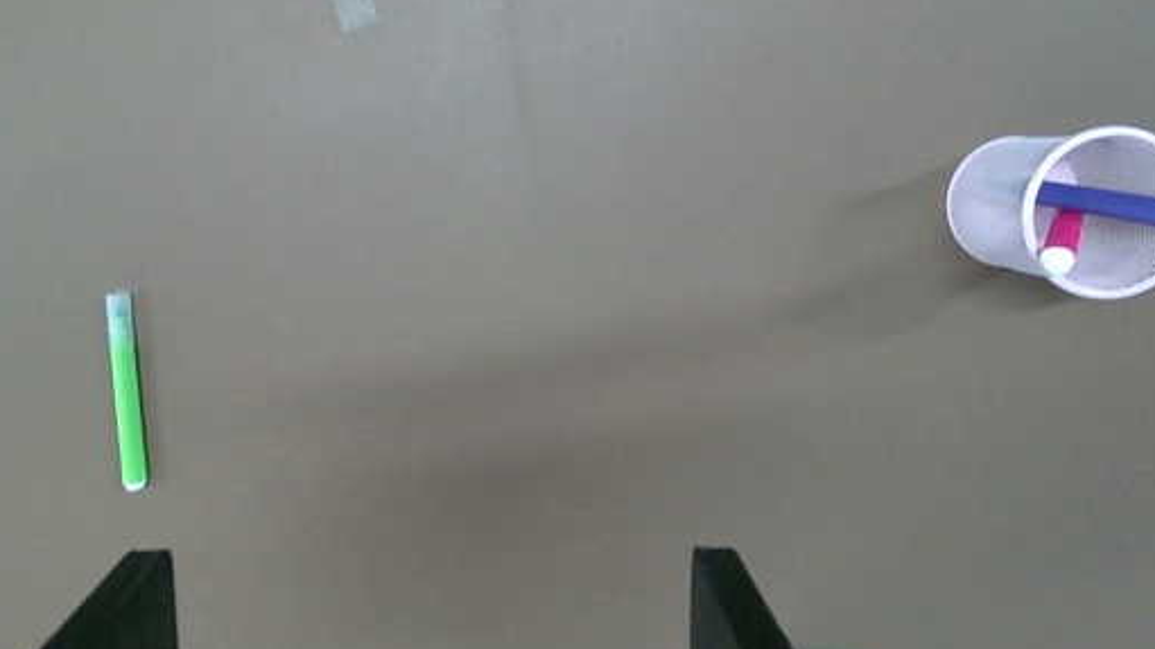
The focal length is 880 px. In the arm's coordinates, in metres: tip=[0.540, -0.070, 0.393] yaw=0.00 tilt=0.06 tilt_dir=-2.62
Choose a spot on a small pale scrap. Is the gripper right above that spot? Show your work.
Small pale scrap: pixel (355, 10)
Where the gripper would land: (509, 261)
Gap right in the image ≈ -0.091 m
Gap up in the image ≈ 0.155 m
Image right, in the arm's axes = (cos(yaw), sin(yaw)) = (cos(0.00), sin(0.00)) = (1.000, 0.000)
Image up, in the arm's axes = (-sin(yaw), cos(yaw)) = (0.000, 1.000)
Move = gap right * image right + gap up * image up = -0.091 * (1.000, 0.000) + 0.155 * (0.000, 1.000) = (-0.091, 0.155) m
New position = tip + move = (0.540, -0.070) + (-0.091, 0.155) = (0.449, 0.085) m
Distance to move = sqrt((-0.091)^2 + 0.155^2) = 0.180 m
Lined up (within 0.02 m)? 0.180 >= 0.02, so no
